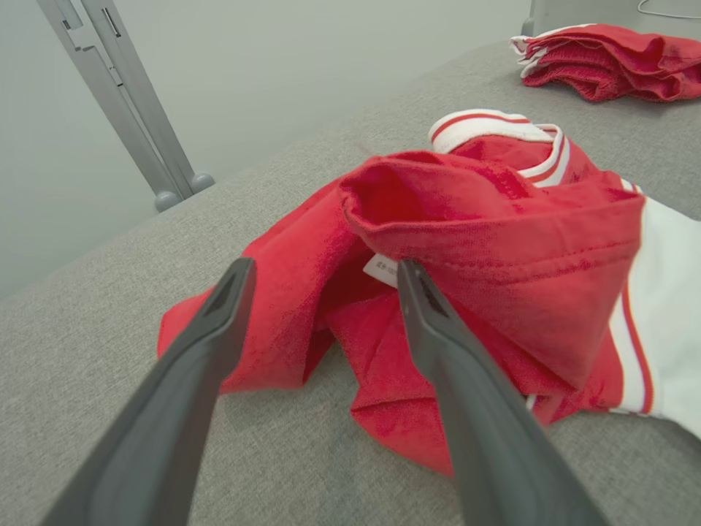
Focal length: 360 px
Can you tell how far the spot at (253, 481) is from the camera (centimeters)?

around 14.9 centimeters

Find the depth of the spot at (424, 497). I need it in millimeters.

around 144 millimeters

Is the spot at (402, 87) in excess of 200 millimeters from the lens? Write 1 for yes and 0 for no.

1

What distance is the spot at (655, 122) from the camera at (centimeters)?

around 31.1 centimeters

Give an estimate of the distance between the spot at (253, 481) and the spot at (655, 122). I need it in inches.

around 15.8 inches

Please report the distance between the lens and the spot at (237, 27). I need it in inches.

around 20.3 inches

